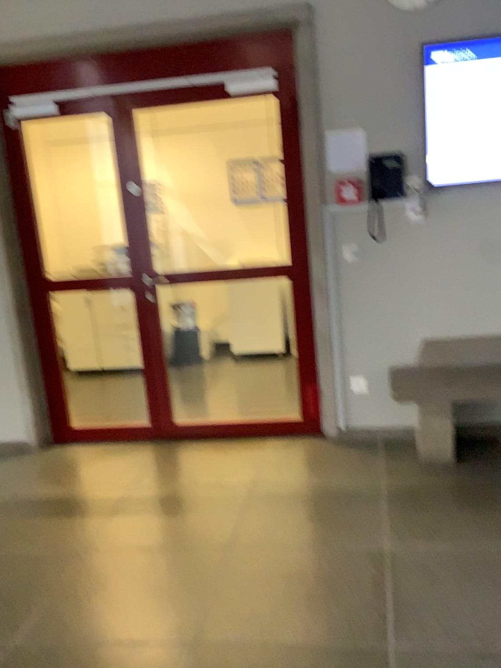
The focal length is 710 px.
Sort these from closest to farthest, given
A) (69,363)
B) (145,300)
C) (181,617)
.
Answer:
(181,617) → (145,300) → (69,363)

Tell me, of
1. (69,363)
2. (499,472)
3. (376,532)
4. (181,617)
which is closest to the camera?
(181,617)

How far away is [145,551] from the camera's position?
319cm

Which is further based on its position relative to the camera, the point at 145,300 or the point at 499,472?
the point at 145,300

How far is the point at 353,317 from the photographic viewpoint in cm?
415

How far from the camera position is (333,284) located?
13.5 ft

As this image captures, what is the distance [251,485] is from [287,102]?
2.16 m

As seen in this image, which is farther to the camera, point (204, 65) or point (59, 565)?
point (204, 65)

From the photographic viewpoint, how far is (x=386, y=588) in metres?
2.69

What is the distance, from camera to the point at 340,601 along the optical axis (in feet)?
8.71

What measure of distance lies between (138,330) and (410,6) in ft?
7.98

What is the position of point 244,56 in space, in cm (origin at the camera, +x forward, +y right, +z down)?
(401, -3, -156)

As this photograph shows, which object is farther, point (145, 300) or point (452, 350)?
point (145, 300)

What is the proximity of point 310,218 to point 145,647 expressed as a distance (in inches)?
99.5

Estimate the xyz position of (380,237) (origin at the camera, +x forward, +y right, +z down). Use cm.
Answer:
(404, 74, -55)

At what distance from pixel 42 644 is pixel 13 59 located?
326cm

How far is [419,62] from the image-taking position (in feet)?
12.4

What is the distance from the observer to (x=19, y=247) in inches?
175

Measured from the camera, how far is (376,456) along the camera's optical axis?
13.5ft

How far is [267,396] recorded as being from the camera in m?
4.65

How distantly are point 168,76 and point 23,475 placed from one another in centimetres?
250

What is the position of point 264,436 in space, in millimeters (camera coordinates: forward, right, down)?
(4493, 89, 654)

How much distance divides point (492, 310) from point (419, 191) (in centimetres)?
80
